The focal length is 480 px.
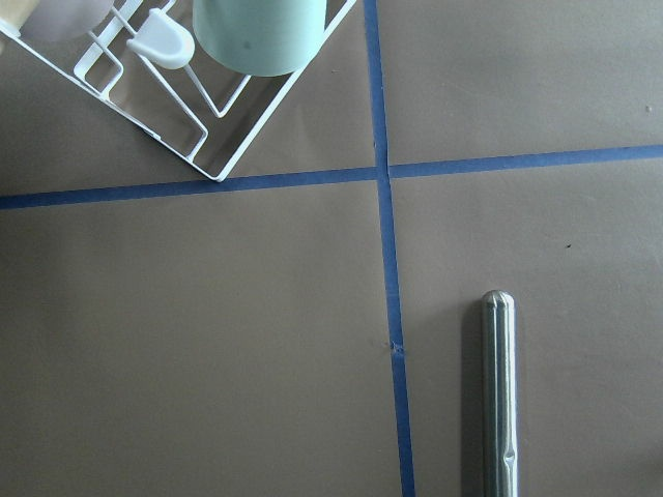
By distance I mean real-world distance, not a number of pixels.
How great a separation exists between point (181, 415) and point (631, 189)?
0.378m

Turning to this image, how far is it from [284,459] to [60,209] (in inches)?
9.78

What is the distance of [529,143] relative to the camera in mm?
362

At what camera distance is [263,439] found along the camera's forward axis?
14.12 inches

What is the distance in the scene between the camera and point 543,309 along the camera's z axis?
1.192 feet

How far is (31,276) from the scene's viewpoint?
1.165 ft

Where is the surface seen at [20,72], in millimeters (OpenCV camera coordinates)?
(-231, -132, 355)

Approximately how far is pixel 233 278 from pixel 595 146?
0.949 ft

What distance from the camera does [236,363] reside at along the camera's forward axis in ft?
1.176

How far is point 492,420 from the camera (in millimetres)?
350

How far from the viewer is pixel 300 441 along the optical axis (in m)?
0.359

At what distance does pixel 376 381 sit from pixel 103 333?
0.675 ft

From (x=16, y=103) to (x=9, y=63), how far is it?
0.097ft

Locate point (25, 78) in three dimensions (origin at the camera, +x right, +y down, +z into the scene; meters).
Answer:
(-0.227, -0.128, 0.355)

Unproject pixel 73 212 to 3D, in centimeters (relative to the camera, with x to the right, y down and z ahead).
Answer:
(-19.1, -2.9, 35.6)

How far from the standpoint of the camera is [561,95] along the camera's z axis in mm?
363

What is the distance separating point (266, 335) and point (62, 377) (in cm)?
15.4

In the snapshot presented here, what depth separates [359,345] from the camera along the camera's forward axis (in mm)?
360
